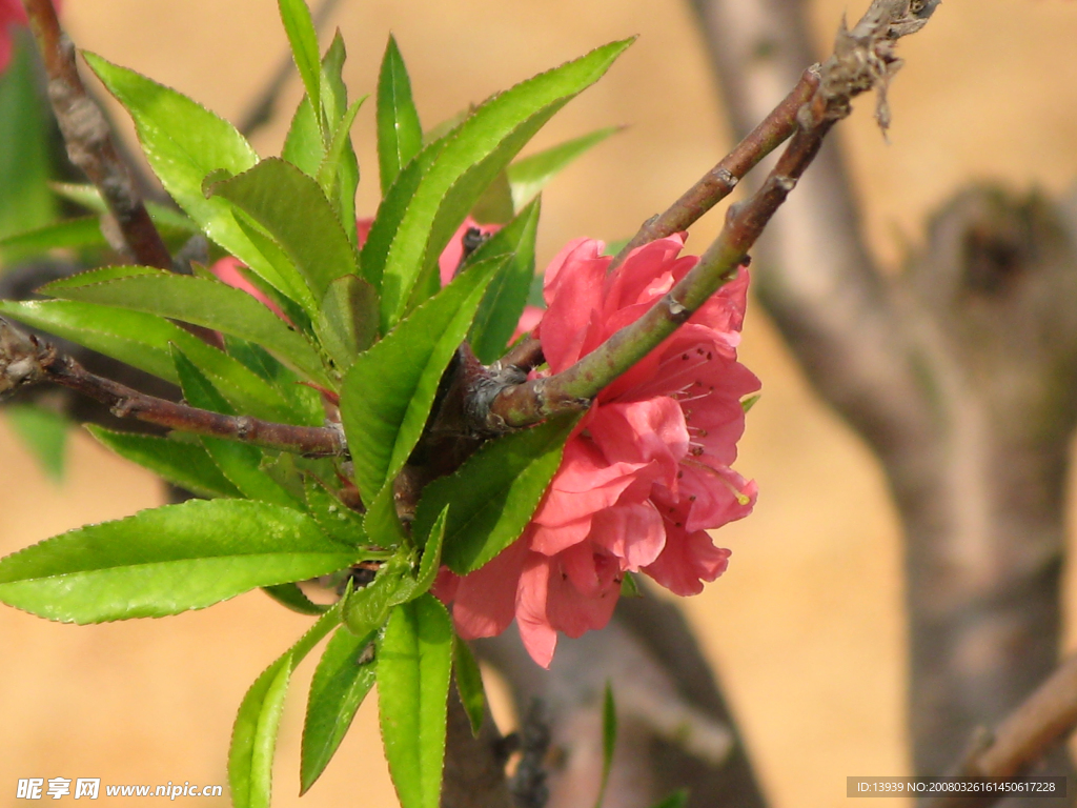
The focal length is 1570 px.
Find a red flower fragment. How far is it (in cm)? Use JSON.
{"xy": [623, 456], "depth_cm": 18.1}
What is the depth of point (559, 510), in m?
0.18
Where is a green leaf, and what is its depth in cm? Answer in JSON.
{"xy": [476, 169], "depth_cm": 18.7}
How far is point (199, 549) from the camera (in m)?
0.19
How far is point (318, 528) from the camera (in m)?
0.20
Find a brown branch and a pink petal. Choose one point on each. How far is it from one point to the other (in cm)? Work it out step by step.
Brown branch: at (726, 170), depth ≈ 17.8 cm
Pink petal: at (572, 303), depth ≈ 18.2 cm
Gap in the image plane ≈ 2.3 cm
Depth gap = 18.2 - 17.8 = 0.4 cm
Total distance = √(gap in the image plane² + depth gap²) = √(2.3² + 0.4²) = 2.3 cm
